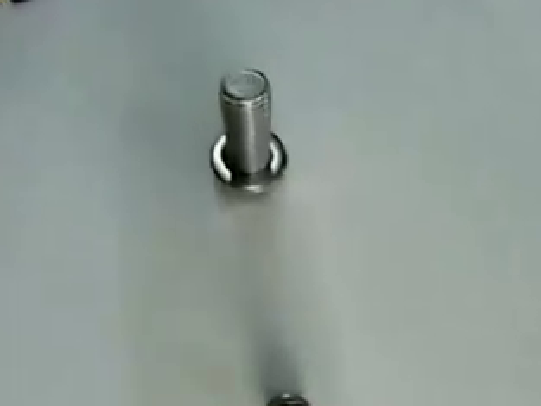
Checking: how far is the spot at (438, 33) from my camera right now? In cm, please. 24.9 centimetres
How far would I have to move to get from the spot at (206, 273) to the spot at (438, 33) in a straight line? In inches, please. 9.8 inches
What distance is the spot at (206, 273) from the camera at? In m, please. 0.167 metres
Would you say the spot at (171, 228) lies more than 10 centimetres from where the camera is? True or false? true
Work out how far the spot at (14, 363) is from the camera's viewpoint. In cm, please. 14.5 centimetres
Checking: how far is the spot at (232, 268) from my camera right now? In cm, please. 16.8 centimetres
